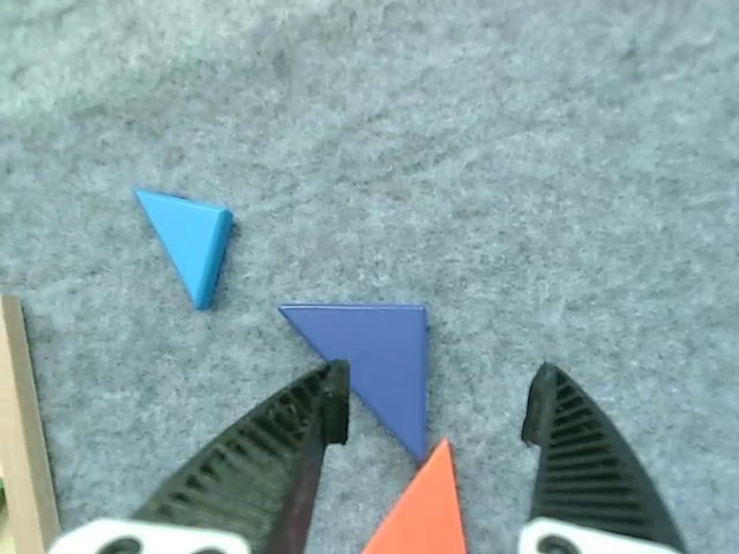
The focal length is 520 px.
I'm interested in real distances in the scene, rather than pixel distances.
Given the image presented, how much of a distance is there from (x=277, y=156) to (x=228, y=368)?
0.245 feet

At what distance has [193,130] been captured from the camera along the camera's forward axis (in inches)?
7.35

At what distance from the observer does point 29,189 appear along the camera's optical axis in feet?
0.627

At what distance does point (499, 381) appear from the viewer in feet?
0.539

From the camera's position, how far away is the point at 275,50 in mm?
188

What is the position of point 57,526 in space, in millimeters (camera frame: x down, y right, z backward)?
(82, -107, -171)

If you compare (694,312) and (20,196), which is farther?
(20,196)

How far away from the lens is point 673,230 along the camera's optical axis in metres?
0.164

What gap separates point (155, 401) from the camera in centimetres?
17.5

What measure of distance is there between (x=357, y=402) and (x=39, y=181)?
0.141 metres

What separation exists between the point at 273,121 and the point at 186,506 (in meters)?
0.138

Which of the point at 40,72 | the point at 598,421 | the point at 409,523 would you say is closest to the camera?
the point at 598,421

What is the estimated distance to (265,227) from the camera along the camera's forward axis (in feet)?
0.588

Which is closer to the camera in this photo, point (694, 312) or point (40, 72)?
point (694, 312)

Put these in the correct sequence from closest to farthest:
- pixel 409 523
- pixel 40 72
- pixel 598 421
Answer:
1. pixel 598 421
2. pixel 409 523
3. pixel 40 72

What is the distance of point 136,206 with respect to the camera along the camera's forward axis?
0.185m

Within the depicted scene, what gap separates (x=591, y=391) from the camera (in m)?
0.161

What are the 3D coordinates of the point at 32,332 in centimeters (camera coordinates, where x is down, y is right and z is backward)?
(1.9, -12.3, -18.3)

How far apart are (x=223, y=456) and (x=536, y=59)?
0.158m

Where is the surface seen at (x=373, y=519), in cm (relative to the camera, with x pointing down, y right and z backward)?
(7.6, -0.3, -16.3)

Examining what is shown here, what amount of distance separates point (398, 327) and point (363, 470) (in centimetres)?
4.7

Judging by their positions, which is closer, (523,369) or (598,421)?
(598,421)
